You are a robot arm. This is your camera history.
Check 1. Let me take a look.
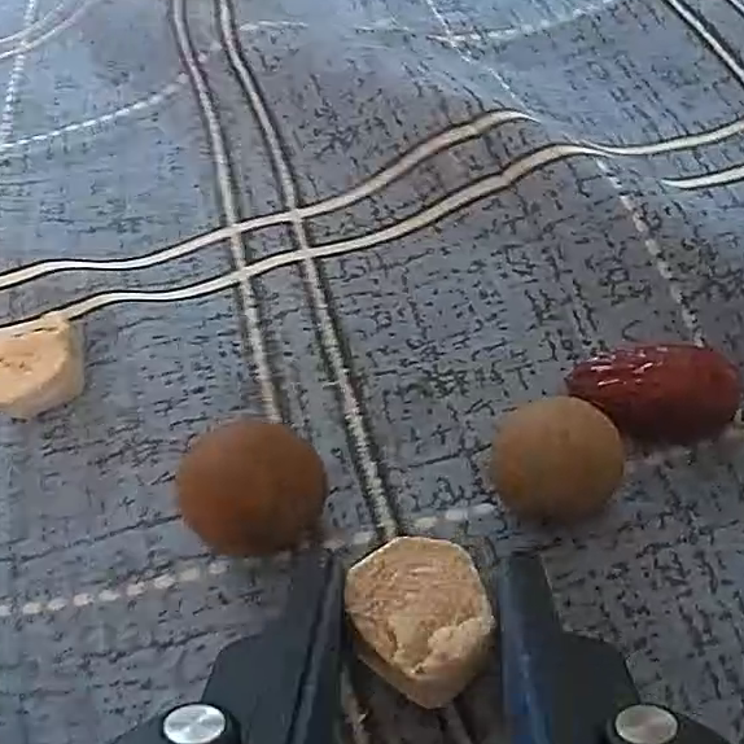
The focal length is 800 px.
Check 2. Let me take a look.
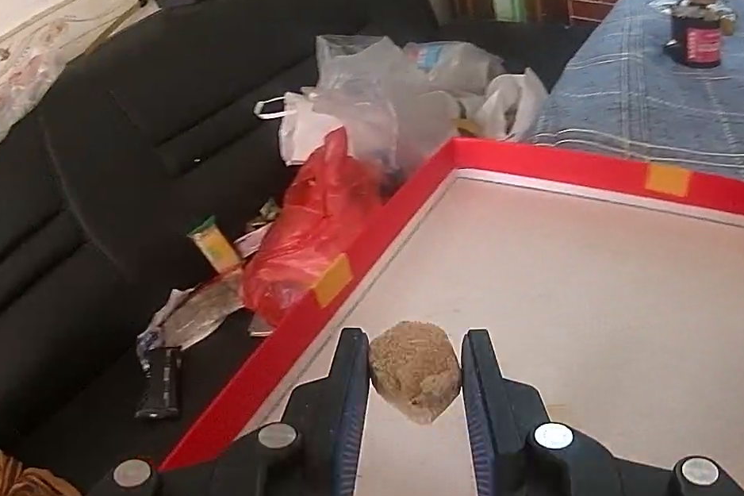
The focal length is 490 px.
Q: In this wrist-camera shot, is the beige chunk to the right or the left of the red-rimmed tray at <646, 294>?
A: left
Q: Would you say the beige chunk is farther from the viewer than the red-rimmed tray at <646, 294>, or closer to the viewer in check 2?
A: closer
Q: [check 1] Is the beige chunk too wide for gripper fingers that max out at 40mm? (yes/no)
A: no
